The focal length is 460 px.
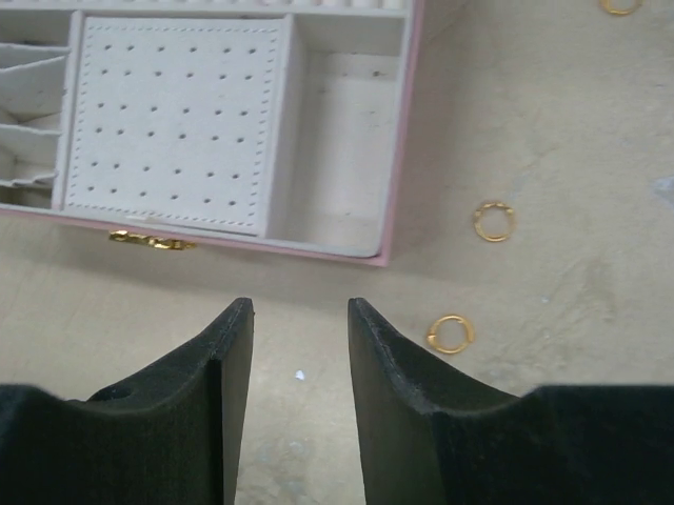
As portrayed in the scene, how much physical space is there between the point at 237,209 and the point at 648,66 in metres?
0.22

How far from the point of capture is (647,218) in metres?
0.25

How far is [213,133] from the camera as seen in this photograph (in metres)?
0.20

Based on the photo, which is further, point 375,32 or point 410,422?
point 375,32

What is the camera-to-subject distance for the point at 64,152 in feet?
0.69

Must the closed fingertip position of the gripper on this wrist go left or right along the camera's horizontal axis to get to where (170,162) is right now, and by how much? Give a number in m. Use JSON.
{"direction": "left", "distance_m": 0.064}

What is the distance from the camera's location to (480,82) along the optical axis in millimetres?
259

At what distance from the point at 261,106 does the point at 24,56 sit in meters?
0.13

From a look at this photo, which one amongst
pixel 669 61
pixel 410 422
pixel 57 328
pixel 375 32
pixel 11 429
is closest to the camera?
pixel 11 429

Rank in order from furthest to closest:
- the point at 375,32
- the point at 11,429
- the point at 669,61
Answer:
the point at 669,61, the point at 375,32, the point at 11,429

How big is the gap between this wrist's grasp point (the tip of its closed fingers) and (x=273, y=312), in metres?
0.13

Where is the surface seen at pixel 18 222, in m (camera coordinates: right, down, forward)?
(-0.222, -0.021, 0.301)

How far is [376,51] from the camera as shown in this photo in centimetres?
21.6

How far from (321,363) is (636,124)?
213 mm

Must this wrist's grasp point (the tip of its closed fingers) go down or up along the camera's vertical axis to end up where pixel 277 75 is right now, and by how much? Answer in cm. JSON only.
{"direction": "up", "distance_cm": 9.5}

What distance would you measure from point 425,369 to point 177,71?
7.18 inches

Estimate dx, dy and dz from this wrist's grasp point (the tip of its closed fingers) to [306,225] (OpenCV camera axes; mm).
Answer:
(-3, -31, 83)

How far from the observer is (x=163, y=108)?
0.679 ft

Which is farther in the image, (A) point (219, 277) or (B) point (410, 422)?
(A) point (219, 277)

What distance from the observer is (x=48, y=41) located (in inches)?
9.18

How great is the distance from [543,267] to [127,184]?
0.22 metres

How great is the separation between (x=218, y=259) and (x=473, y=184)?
0.16 m

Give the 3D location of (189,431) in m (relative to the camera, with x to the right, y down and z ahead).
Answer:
(-0.021, 0.026, 0.064)

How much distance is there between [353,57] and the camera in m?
0.22

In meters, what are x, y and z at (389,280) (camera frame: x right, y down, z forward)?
(0.029, 0.016, 0.266)

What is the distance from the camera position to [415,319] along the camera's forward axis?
10.39 inches

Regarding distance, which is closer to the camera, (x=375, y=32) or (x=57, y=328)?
(x=375, y=32)
